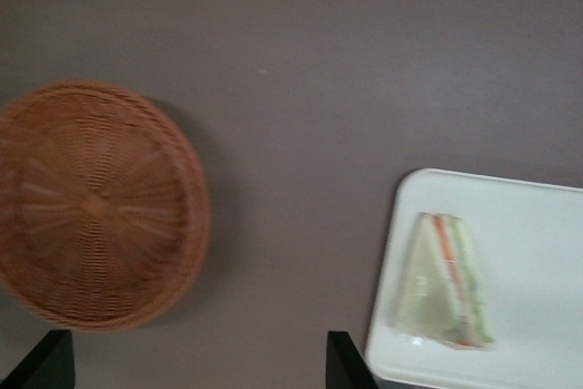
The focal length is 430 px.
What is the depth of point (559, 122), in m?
0.467
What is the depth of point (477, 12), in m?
0.458
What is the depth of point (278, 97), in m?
0.497
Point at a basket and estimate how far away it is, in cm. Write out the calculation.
Location: (90, 203)
Edges: (89, 81), (89, 330)
Apparent size = 330 - 81 = 249 px
Physical size: about 28.7 cm
Depth = focal length * physical size / apparent size = 430 * 28.7 / 249 = 49.6 cm
